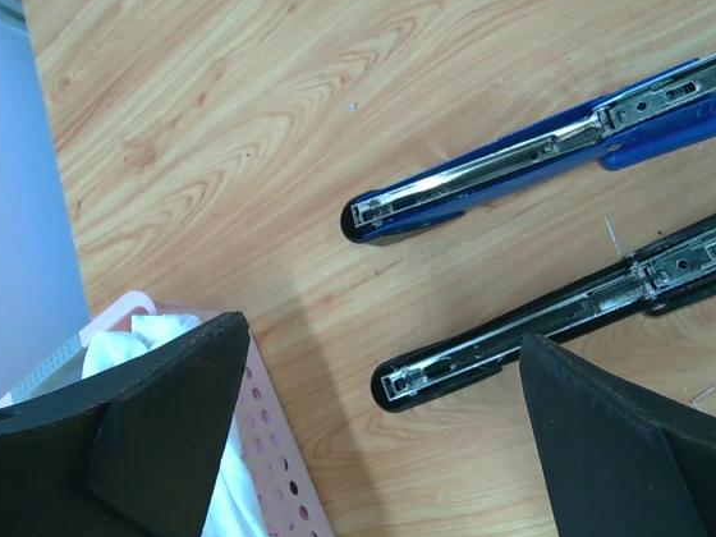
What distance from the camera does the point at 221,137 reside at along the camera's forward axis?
0.374 metres

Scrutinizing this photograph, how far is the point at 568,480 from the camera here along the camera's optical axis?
4.23 inches

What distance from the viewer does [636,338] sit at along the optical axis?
0.231m

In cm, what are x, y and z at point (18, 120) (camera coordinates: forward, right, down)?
(49.3, -32.7, -14.2)

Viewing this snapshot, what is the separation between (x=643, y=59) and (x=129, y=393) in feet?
0.876

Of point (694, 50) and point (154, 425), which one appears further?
point (694, 50)

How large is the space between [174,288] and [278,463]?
167 mm

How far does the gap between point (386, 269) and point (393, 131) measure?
0.277ft

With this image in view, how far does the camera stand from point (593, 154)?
0.765ft

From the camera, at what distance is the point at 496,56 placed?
27.7 cm

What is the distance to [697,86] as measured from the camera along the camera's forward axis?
0.678 ft

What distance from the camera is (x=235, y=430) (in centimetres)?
24.0

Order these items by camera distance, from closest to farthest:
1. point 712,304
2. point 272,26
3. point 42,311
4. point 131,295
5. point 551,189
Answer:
point 712,304 → point 551,189 → point 131,295 → point 272,26 → point 42,311

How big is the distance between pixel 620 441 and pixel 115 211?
43.1cm

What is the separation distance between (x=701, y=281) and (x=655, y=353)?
4.3 cm

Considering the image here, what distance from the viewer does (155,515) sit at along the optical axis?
97 mm

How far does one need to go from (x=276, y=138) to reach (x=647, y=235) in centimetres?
23.8

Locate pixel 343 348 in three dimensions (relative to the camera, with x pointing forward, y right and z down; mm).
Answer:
(309, -9, 49)

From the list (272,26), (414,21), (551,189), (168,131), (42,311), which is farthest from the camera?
(42,311)

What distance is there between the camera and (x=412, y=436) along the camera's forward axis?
11.08 inches

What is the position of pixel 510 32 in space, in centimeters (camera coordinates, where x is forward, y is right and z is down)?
(27.4, 8.5, -13.1)

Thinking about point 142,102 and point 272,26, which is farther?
point 142,102

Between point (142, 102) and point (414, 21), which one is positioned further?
point (142, 102)
